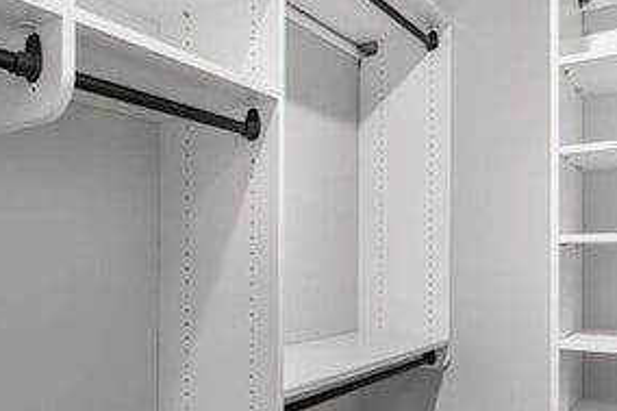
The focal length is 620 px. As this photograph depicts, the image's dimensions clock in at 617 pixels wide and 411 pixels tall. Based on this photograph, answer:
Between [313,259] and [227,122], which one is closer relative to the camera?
[227,122]

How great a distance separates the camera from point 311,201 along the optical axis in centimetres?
215

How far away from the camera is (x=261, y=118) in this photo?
4.60 feet

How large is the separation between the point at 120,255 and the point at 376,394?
53.6 inches

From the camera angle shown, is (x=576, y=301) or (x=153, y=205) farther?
(x=576, y=301)

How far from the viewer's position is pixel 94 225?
1.40 meters

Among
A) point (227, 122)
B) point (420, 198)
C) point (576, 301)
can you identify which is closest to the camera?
point (227, 122)

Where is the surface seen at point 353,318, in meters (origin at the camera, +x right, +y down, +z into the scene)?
(0.17, 0.44, 2.35)

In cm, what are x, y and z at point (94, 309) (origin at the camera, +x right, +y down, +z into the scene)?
(-49, 24, 139)

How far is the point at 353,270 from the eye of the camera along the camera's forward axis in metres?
2.36

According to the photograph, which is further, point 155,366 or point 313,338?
point 313,338

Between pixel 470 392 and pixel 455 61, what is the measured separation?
3.93 ft

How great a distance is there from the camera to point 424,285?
2.24 metres

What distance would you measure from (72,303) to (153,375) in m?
0.30

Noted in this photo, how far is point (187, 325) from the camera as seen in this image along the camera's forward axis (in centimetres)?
150

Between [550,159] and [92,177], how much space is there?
1304 millimetres

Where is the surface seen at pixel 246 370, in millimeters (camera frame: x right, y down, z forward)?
(-143, 381, 1398)

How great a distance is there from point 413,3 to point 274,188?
1.05 m

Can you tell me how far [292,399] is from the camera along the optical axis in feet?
4.83

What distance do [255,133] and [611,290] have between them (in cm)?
129

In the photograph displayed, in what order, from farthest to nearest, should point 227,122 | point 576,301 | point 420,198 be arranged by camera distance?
1. point 420,198
2. point 576,301
3. point 227,122

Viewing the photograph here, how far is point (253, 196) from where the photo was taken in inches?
55.2

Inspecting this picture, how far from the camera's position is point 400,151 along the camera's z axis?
92.0 inches
